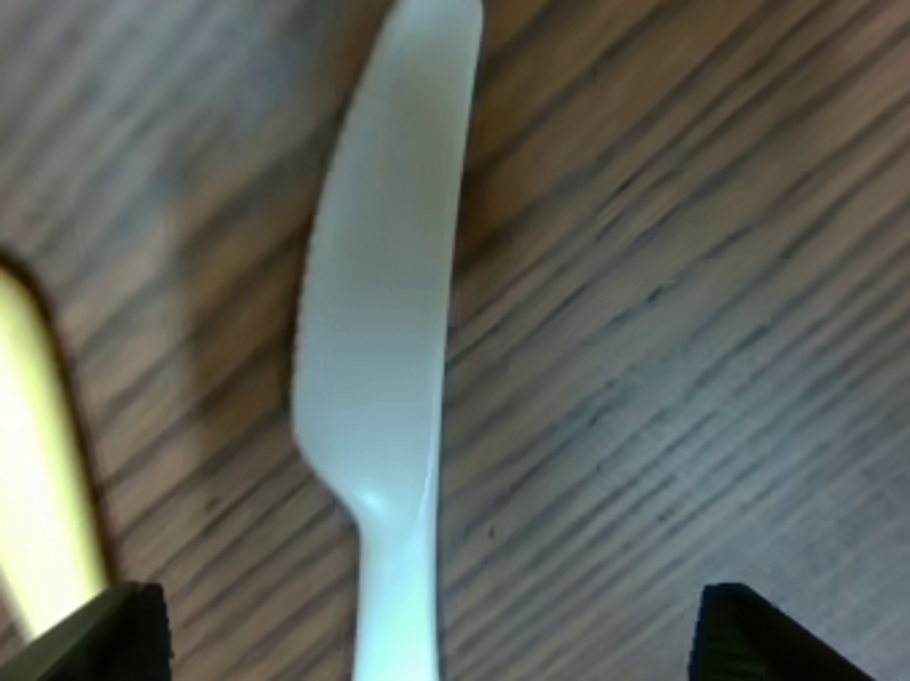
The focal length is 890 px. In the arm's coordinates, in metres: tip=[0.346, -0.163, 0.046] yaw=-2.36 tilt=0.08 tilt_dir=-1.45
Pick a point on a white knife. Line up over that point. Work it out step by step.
White knife: pixel (371, 330)
Spot straight below the gripper: (401, 422)
Offset right in the image ≈ -0.005 m
Offset up in the image ≈ 0.015 m
Image right, in the arm's axes = (cos(yaw), sin(yaw)) = (cos(-2.36), sin(-2.36)) = (-0.710, -0.704)
Image up, in the arm's axes = (-sin(yaw), cos(yaw)) = (0.704, -0.710)
Move = offset right * image right + offset up * image up = -0.005 * (-0.710, -0.704) + 0.015 * (0.704, -0.710) = (0.014, -0.007) m
Goal = tip + move = (0.346, -0.163) + (0.014, -0.007) = (0.360, -0.170) m
Distance to move = sqrt(0.014^2 + (-0.007)^2) = 0.016 m
Lined up before moving (within 0.02 m)? 0.016 < 0.02, so yes
